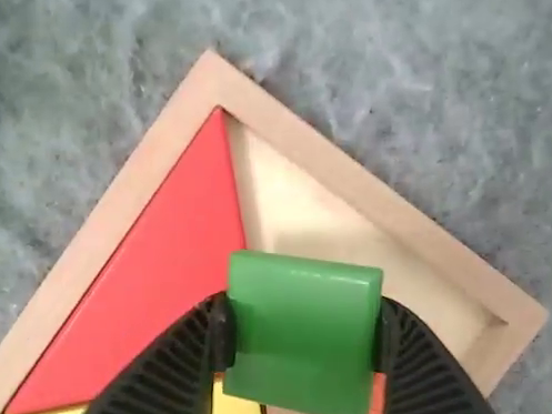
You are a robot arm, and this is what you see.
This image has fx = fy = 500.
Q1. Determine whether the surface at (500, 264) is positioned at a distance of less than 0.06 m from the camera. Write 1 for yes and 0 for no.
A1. 0

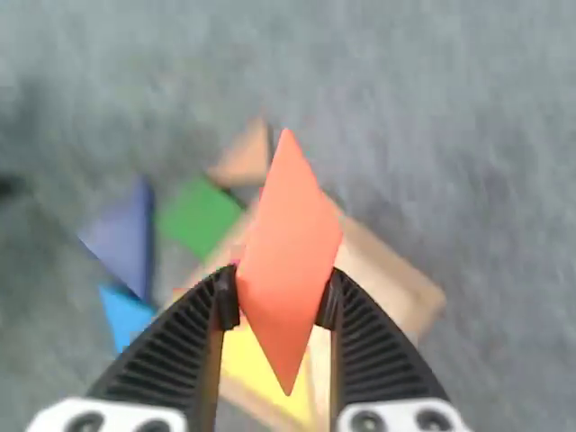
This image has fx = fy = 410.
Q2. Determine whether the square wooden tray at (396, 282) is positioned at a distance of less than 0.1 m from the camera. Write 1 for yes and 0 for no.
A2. 0

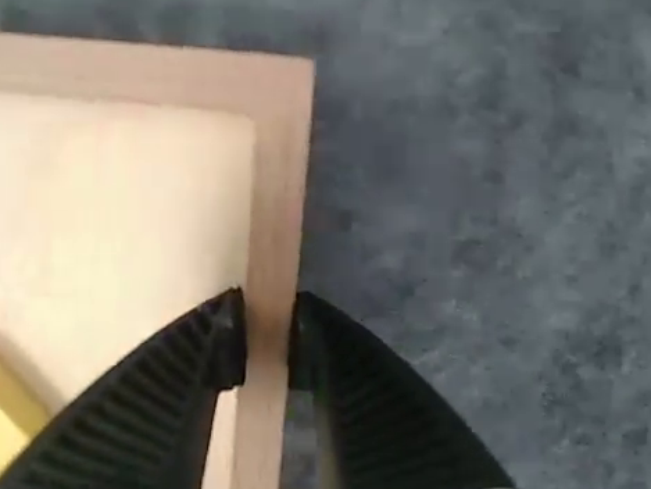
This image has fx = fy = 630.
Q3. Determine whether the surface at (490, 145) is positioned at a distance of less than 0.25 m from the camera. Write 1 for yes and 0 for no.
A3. 1

